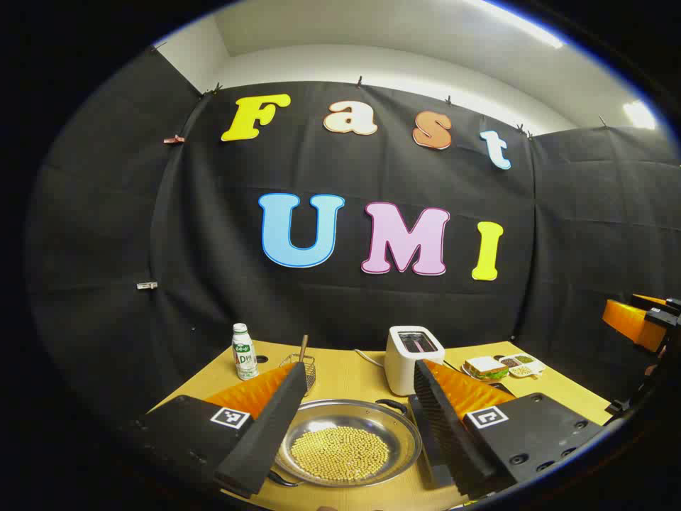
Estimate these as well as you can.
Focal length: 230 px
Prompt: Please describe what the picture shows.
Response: A wide-angle view shows a gripper over a table holding a metal pan of small yellow pieces, a white toaster, a bottle and some food items, in front of a black curtain decorated with colourful letters.

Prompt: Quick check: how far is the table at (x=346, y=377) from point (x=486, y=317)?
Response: About 74.0 cm

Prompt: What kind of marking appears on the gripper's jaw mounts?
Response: Each mount bears a square black-and-white fiducial marker.

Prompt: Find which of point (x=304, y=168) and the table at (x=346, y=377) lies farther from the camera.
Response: Point (x=304, y=168)

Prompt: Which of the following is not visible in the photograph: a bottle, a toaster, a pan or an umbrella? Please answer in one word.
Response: Umbrella

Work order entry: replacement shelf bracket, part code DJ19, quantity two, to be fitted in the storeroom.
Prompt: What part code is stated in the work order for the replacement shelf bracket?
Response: DJ19

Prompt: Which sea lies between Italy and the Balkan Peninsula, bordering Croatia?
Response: The Adriatic Sea

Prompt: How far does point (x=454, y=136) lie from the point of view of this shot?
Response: About 89.7 cm

